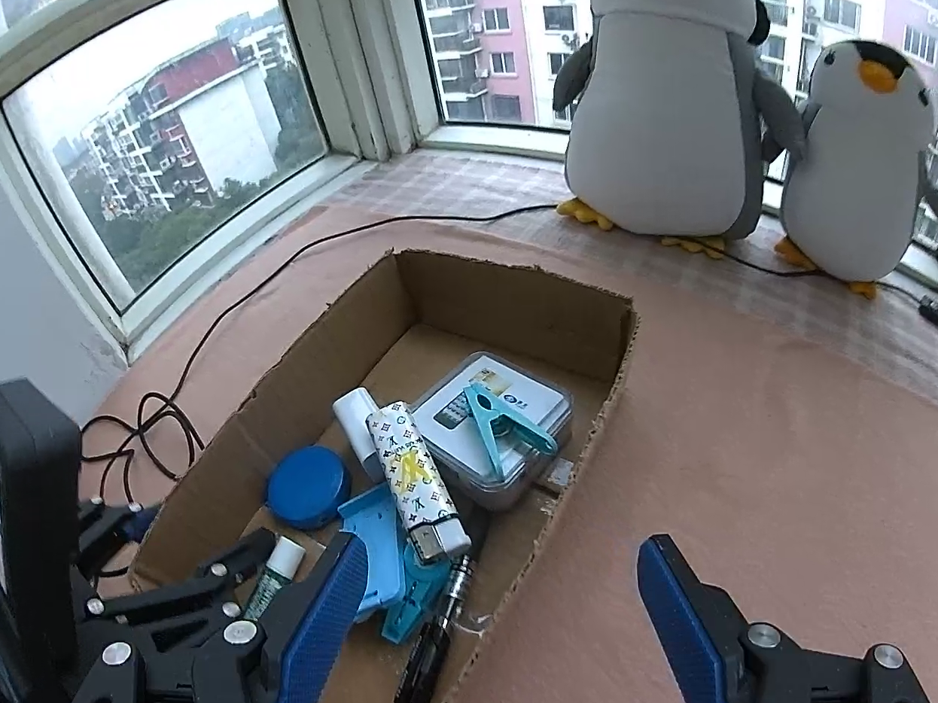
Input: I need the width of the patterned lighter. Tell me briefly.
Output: About 0.023 meters across.
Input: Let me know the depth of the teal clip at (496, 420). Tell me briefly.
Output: I'd say 0.216 meters.
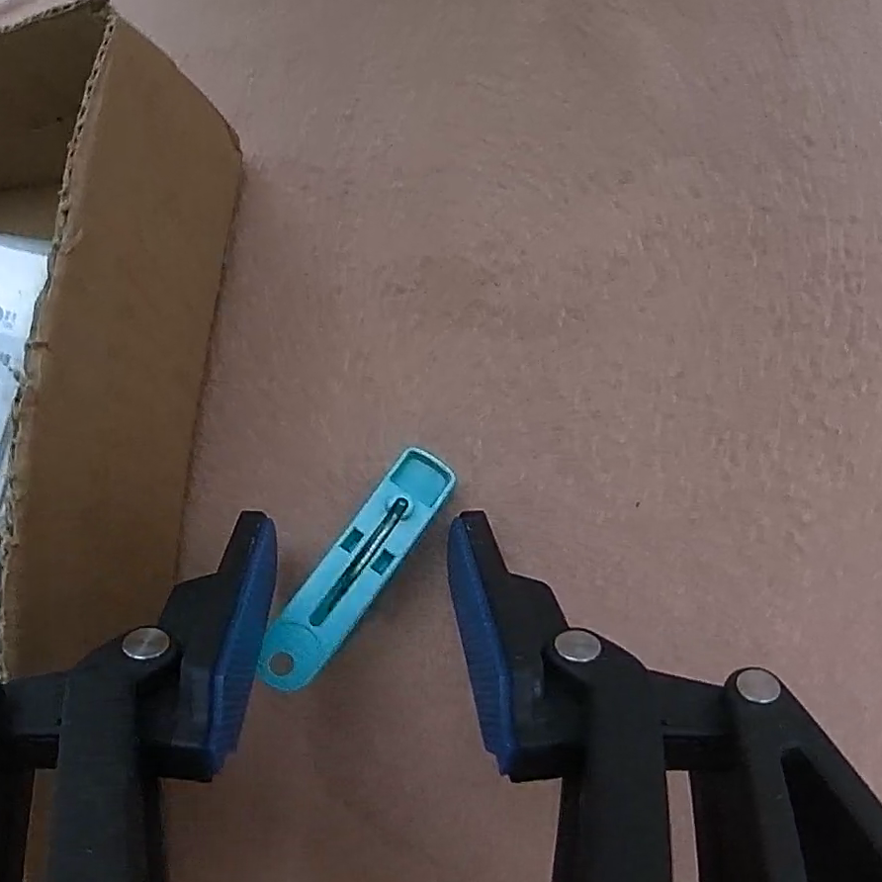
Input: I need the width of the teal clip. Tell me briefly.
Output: About 0.013 meters across.
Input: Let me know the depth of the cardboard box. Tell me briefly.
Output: I'd say 0.152 meters.
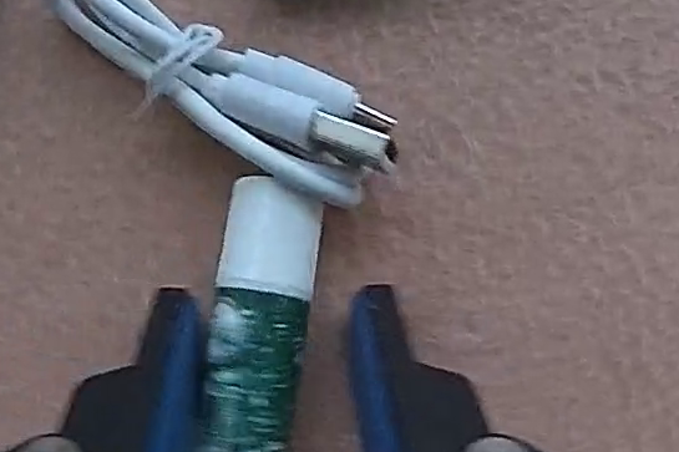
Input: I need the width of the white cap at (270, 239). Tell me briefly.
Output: About 0.015 meters across.
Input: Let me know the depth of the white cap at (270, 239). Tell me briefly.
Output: I'd say 0.120 meters.
